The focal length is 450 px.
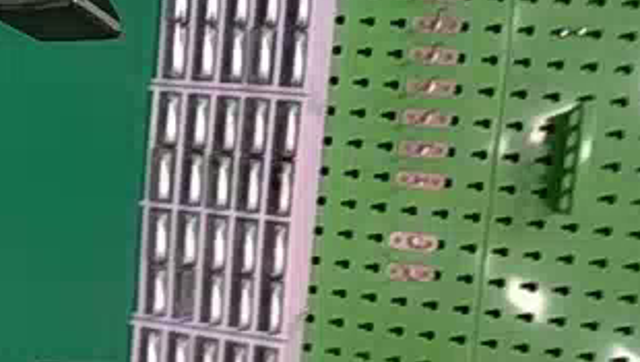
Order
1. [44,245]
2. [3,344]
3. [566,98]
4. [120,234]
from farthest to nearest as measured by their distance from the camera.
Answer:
[566,98] → [120,234] → [44,245] → [3,344]

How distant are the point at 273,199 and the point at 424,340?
341 mm

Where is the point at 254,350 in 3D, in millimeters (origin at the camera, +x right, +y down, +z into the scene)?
(-87, 227, 588)

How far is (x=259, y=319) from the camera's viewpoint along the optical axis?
59.2 centimetres

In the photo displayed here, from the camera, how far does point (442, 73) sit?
2.323ft

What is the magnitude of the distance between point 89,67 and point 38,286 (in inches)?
9.61

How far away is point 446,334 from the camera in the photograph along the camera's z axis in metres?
0.697

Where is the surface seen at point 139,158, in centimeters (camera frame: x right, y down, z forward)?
(-24.6, -3.0, 61.6)

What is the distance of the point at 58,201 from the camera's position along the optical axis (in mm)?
481

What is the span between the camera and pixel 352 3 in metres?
0.735

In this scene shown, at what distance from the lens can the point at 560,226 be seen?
67.3cm

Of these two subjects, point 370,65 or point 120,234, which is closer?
point 120,234

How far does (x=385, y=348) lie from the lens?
71.2 centimetres

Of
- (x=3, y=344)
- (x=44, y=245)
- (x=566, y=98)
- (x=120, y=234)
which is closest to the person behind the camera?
(x=3, y=344)

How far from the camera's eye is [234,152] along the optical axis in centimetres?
60.4

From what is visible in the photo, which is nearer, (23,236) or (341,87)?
(23,236)

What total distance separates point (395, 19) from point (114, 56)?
1.381ft

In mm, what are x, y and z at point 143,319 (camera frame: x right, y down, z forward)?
(-247, 194, 621)

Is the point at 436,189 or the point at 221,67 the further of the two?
the point at 436,189

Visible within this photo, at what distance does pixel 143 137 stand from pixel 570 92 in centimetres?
63.3

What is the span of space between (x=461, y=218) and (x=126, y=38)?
538 millimetres

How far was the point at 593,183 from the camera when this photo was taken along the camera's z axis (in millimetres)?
664

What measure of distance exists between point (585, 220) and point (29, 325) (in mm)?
740
